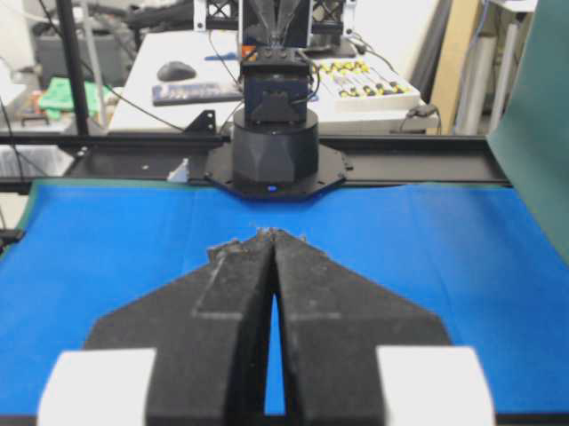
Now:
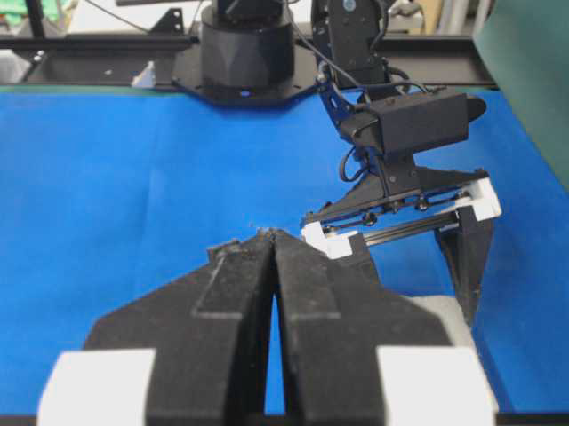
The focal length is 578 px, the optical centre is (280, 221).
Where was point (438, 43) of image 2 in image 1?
[453, 143]
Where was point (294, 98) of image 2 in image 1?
[318, 193]
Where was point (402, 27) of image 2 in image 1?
[419, 127]
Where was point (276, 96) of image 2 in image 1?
[301, 191]
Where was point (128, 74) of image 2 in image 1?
[164, 170]
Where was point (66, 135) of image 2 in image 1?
[105, 224]
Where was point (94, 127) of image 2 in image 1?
[131, 217]
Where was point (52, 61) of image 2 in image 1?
[94, 157]
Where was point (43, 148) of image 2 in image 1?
[83, 237]
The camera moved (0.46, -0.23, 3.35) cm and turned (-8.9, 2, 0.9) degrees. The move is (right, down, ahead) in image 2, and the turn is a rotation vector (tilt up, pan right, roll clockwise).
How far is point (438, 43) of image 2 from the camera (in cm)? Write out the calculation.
Match in image 1: (453, 143)
Lens distortion: small
With the camera's turn undone = (453, 143) rotated by (8.9, -2, -0.9) degrees = (435, 47)
Shift in y = 47 - 43 = 4 px, too small to triangulate
Depth by eye ~ 90.5 cm
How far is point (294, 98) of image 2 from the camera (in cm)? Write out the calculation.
Match in image 1: (318, 193)
Lens distortion: small
With the camera's turn undone = (318, 193) rotated by (8.9, -2, -0.9) degrees = (297, 101)
Shift in x = 297 - 294 = 3 px, too small to triangulate
Depth by eye ~ 75.6 cm
